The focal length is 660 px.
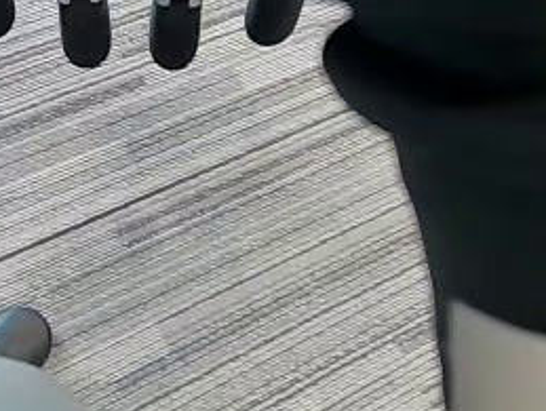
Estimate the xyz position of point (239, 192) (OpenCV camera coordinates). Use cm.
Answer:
(-3.0, -1.1, 58.3)

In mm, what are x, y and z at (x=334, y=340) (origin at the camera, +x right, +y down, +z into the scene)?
(48, 113, 596)

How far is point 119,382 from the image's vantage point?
0.528 meters

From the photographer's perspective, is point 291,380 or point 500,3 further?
point 291,380

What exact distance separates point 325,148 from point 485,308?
0.550m

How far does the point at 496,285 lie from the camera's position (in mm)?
71

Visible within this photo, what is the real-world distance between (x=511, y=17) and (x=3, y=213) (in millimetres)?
524

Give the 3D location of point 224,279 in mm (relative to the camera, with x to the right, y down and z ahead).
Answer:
(-42, 62, 567)

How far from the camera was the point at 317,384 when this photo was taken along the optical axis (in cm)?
58.5

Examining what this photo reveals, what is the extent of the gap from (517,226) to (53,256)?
1.653 ft

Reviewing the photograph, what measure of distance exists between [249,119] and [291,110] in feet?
0.138

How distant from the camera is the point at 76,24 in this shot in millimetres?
181

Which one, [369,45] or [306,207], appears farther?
[306,207]

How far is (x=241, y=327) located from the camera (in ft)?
1.861

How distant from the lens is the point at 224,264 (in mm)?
569

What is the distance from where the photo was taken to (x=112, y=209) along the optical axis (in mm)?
543

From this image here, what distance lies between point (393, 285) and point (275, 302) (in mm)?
111

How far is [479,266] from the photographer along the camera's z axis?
71 mm

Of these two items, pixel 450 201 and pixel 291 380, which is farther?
pixel 291 380

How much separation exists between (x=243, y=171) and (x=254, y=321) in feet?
0.417

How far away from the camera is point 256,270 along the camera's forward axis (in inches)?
22.79
